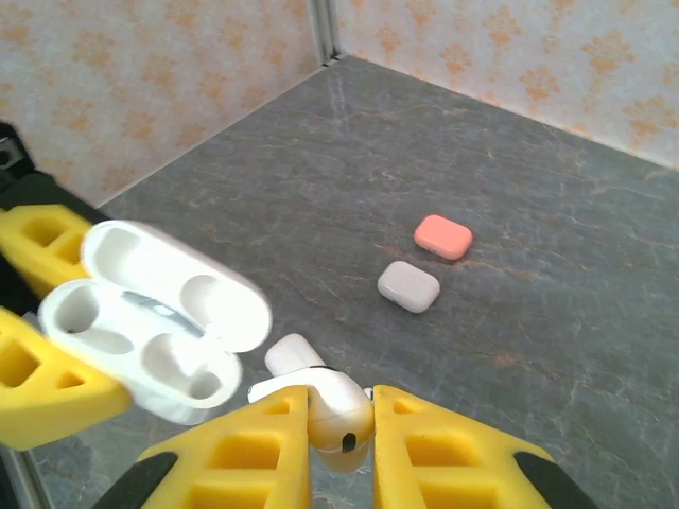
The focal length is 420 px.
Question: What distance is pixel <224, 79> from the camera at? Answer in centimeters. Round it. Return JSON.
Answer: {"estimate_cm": 73}

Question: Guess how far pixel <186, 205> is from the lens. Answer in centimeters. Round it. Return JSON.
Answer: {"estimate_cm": 57}

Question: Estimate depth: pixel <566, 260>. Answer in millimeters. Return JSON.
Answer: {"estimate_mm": 436}

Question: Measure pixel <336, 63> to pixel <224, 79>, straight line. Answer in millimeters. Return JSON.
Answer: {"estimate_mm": 209}

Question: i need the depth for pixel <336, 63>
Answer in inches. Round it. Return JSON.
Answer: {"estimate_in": 31}

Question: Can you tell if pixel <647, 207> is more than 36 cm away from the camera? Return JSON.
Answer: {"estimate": true}

